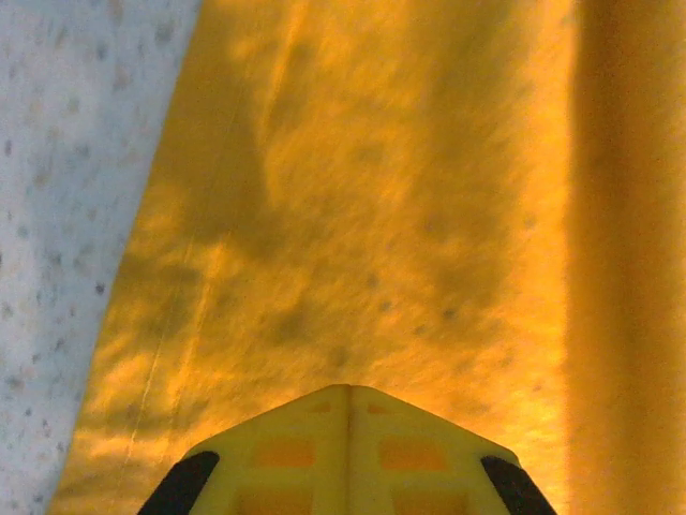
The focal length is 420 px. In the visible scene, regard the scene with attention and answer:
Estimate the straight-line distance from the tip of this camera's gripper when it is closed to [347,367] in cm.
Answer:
1.1

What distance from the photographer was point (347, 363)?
3.97 inches

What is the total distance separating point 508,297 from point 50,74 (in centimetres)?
11.3

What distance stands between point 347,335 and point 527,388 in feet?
0.161

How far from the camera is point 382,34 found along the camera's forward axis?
89mm

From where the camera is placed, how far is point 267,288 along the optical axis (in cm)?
9.6

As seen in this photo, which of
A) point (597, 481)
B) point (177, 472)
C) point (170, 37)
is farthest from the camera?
point (597, 481)

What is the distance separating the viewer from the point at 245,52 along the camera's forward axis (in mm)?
86

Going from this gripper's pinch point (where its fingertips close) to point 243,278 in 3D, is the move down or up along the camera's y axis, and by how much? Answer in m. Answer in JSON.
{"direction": "up", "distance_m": 0.029}

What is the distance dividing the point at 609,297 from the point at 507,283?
2.8cm

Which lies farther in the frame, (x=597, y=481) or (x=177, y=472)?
(x=597, y=481)

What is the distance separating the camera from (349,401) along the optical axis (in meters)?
0.081

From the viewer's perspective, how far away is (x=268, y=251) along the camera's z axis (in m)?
0.095

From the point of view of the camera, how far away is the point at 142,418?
97 mm

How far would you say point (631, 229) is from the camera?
0.102m

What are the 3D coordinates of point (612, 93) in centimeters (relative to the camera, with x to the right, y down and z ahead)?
(6.3, -3.8, 9.7)

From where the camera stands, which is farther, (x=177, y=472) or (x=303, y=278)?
(x=303, y=278)

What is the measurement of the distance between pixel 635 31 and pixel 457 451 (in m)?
0.099

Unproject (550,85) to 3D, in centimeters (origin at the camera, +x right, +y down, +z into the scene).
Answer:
(4.8, -4.0, 9.6)

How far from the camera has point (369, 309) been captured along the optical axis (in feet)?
0.326

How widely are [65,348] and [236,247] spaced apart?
4.5cm

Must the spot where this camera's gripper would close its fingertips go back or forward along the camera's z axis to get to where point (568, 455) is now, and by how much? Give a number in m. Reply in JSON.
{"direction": "forward", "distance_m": 0.018}

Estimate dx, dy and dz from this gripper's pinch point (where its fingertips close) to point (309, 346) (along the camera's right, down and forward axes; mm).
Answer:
(-9, -13, 6)

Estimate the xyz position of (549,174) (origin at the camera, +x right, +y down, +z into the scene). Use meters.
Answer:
(0.049, -0.020, 0.099)

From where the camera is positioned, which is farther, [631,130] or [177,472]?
[631,130]

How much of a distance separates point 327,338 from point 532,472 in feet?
0.223

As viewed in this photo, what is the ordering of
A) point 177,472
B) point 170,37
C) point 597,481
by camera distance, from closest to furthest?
1. point 177,472
2. point 170,37
3. point 597,481
